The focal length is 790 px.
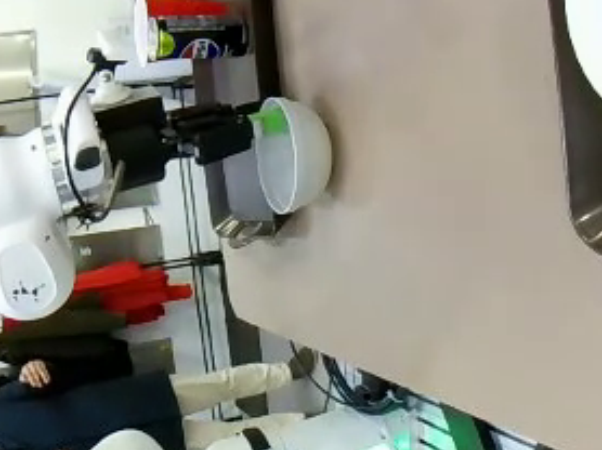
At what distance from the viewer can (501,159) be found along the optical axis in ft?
1.625

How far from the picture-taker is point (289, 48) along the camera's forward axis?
80.7cm

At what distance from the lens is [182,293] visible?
3933mm

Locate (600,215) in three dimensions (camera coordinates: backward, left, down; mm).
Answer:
(-386, -154, -8)

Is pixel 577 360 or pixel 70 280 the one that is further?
pixel 70 280

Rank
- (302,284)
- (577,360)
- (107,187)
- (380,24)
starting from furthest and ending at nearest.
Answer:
(302,284) → (107,187) → (380,24) → (577,360)

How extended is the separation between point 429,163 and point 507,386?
0.175m

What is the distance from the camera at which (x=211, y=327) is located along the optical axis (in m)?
3.993

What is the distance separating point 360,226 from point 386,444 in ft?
1.295

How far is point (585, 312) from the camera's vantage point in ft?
1.415

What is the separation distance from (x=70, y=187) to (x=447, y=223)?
0.337 meters

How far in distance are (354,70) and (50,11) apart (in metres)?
3.386

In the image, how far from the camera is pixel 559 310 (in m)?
0.453

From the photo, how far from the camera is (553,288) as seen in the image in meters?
0.457

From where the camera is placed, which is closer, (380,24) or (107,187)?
(380,24)

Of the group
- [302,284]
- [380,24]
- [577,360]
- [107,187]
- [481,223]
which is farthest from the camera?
[302,284]

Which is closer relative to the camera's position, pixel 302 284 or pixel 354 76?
pixel 354 76

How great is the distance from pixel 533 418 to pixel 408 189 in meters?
0.210

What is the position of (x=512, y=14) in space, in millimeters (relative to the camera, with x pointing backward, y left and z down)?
(-464, -127, -133)

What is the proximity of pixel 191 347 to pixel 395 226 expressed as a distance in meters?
3.486

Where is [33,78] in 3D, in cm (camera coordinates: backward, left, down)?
(-366.0, 129.6, -73.7)

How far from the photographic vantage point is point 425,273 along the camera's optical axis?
23.72 inches

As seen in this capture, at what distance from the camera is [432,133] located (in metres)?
0.571
